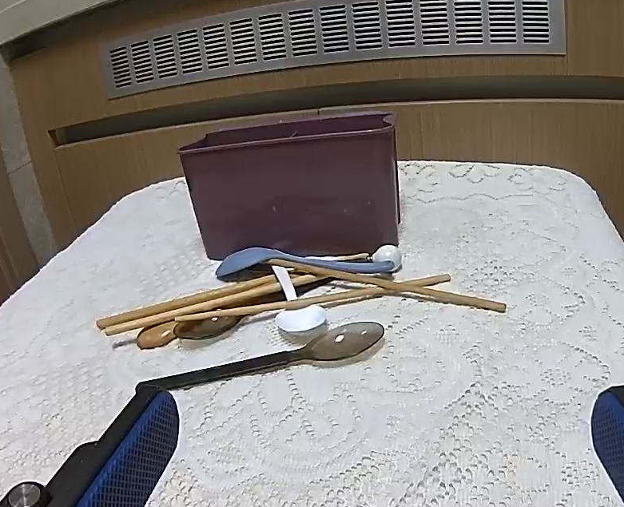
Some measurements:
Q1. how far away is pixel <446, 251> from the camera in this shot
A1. Around 399 mm.

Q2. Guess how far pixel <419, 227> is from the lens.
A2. I'd say 447 mm.

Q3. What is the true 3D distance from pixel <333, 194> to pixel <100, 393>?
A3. About 235 mm.

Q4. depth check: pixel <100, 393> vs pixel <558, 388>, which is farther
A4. Pixel <100, 393> is farther.

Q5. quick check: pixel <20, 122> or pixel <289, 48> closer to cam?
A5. Pixel <289, 48> is nearer.

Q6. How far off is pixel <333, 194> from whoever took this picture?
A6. Somewhere near 396 mm.

